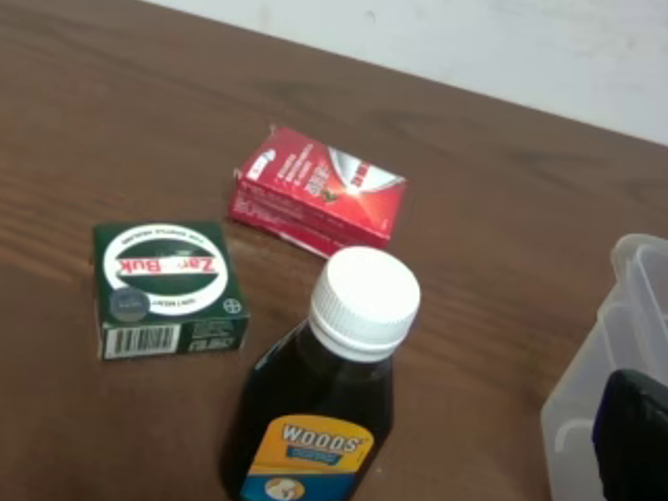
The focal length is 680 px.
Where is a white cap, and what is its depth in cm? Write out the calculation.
Pixel: (368, 293)
Opposite edges: (338, 355), (388, 254)
Size in the image = √((388 - 338)² + (355 - 254)²) = 113 px
Physical size ≈ 3.4 cm
Depth = focal length · physical size / size in the image = 680 · 3.4 / 113 = 20.5 cm
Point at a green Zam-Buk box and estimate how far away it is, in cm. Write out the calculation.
Pixel: (168, 293)
Opposite edges: (96, 292), (235, 285)
Size in the image = √((235 - 96)² + (292 - 285)²) = 139 px
Physical size ≈ 6.1 cm
Depth = focal length · physical size / size in the image = 680 · 6.1 / 139 = 29.8 cm
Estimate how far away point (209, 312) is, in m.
0.291
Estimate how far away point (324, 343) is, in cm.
20.0
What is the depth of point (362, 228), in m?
0.351
